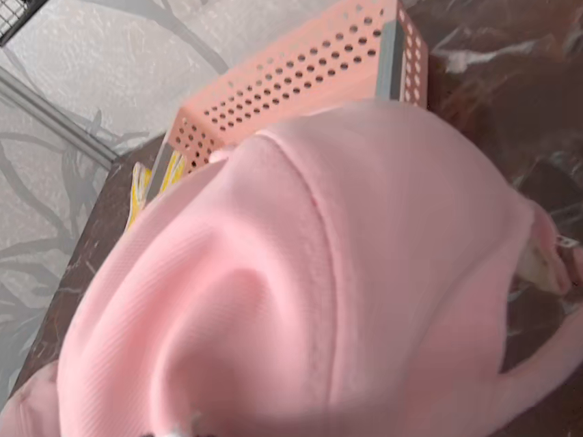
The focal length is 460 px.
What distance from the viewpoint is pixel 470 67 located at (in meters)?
0.419

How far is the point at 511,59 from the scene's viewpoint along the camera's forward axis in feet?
1.310

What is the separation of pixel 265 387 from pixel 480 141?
1.090 feet

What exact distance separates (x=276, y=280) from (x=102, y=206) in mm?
799

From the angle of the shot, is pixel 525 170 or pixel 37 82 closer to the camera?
pixel 525 170

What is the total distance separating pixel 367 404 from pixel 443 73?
0.384 meters

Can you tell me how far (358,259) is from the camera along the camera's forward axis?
3.83 inches

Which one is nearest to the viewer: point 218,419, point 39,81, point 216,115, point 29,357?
point 218,419

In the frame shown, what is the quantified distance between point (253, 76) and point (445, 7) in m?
0.192

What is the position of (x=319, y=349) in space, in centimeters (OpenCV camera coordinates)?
(0.4, 2.3, 9.3)

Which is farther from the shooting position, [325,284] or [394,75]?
[394,75]

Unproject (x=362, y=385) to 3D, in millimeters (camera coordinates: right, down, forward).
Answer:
(12, 30, 97)

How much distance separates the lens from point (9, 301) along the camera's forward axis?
29.72 inches

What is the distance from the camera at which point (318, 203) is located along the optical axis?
0.098 m

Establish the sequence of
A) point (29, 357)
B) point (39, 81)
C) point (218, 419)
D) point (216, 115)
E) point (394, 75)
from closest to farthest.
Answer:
point (218, 419) < point (394, 75) < point (216, 115) < point (29, 357) < point (39, 81)

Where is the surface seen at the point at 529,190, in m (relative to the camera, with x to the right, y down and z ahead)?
(0.144, -0.018, 0.341)

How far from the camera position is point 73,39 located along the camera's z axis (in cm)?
67.3

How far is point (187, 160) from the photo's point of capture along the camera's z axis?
0.560m

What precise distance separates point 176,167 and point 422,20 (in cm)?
29.6

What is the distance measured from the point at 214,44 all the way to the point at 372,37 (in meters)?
0.266

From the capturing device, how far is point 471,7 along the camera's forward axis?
45.4 cm

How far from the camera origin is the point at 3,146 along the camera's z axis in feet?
2.541

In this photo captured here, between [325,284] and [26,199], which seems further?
[26,199]
